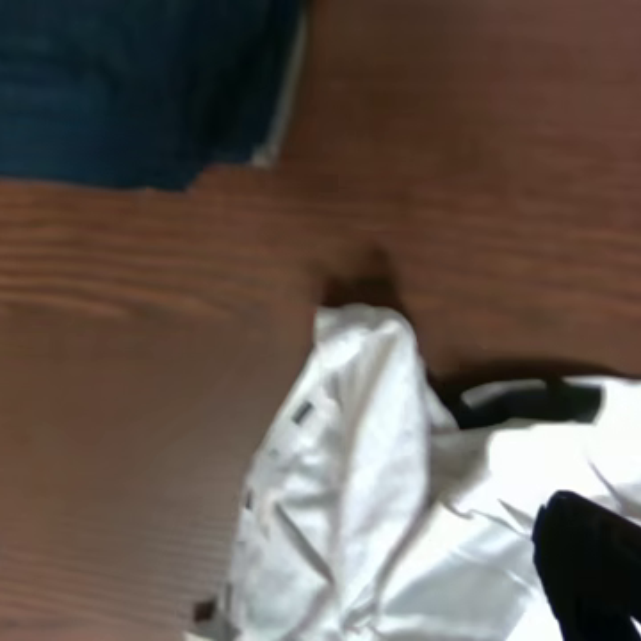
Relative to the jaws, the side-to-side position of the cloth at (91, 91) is 8.8 centimetres to the left.
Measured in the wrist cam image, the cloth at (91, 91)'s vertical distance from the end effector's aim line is 4.8 centimetres up.
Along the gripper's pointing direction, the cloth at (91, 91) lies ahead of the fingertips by 24.6 centimetres.
